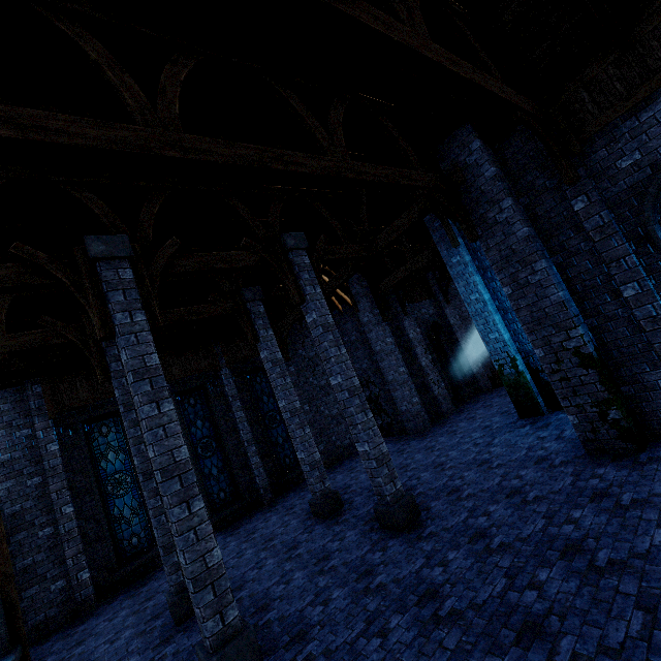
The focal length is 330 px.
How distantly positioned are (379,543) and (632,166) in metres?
8.70

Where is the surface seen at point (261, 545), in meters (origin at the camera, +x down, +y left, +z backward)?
(6.05, 1.93, -9.29)

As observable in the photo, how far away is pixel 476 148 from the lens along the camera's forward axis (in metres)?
7.49

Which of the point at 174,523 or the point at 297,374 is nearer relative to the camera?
the point at 174,523

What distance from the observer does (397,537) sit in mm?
6840

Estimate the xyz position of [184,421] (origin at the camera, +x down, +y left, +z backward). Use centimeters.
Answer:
(361, 577, -1305)

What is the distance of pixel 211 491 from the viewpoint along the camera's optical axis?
1273 cm

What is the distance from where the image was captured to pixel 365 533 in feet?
24.8

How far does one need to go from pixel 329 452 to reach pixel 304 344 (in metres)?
5.38

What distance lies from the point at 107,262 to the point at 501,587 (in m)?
7.85

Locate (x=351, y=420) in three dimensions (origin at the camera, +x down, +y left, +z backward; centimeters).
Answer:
(209, -49, -764)

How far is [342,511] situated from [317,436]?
607 centimetres

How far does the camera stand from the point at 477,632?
3967 millimetres

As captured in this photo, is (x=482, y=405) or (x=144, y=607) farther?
(x=482, y=405)

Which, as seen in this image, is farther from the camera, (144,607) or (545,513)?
(144,607)

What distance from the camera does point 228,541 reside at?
423 inches

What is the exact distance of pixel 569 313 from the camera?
677 cm

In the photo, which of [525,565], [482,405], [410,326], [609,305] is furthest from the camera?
[410,326]

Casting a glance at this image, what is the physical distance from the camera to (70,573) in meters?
9.61

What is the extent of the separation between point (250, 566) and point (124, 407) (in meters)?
5.01

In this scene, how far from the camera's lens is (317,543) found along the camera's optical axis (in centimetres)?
802

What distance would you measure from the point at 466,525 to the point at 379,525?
201cm

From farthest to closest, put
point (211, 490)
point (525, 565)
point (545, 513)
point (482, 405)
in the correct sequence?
point (482, 405) > point (211, 490) > point (545, 513) > point (525, 565)
